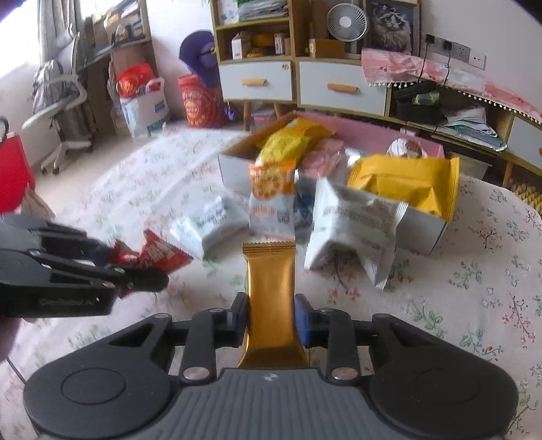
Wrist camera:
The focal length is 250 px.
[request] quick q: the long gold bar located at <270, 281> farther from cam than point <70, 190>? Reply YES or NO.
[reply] NO
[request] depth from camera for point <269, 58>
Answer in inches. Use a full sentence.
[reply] The camera is separated from point <269, 58> by 36.9 inches.
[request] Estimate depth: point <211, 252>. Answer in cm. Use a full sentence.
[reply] From the viewpoint of this photo, point <211, 252> is 24.0 centimeters away.
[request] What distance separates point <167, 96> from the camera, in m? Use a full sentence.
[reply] Along the camera's viewing axis, point <167, 96> is 1.552 meters out.
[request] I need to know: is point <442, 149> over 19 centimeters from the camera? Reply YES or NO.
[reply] YES
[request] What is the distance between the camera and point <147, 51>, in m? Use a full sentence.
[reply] The distance from the camera to point <147, 51> is 1.400 meters.
